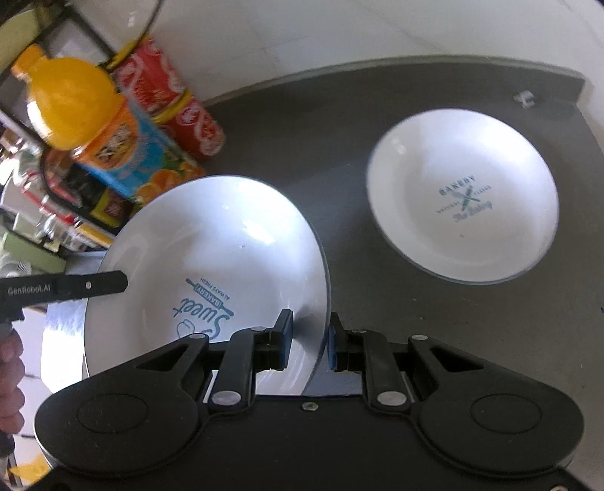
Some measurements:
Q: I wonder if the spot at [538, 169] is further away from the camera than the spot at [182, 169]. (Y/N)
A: N.
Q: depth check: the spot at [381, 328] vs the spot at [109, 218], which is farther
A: The spot at [109, 218].
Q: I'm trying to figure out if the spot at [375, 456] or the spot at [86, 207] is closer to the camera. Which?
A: The spot at [375, 456].
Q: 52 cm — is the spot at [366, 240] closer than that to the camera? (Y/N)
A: Y.
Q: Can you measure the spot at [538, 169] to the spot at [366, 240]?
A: 18 cm.
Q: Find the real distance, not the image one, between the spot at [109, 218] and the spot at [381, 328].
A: 32 cm.
